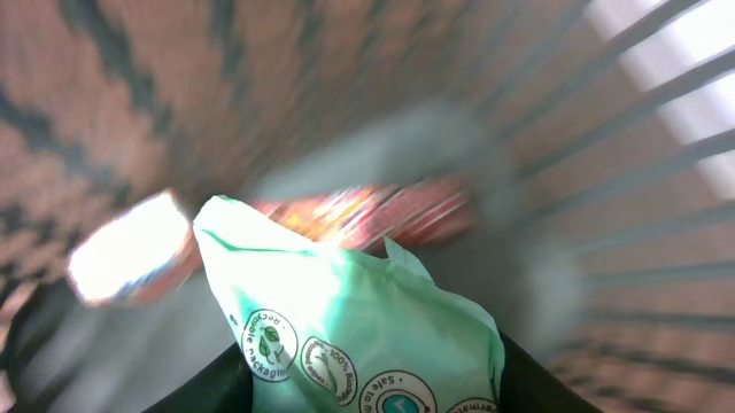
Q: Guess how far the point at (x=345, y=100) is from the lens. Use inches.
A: It's 9.6 in away.
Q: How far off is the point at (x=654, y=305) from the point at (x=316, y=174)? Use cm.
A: Roughly 25.9 cm in a straight line.
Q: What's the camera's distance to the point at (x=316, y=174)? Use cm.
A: The camera is 29.8 cm from the point at (x=316, y=174).
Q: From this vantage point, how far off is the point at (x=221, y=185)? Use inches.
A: It's about 9.9 in away.
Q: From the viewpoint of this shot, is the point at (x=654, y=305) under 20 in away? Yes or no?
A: Yes
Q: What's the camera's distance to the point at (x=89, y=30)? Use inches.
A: I'd estimate 4.4 in.
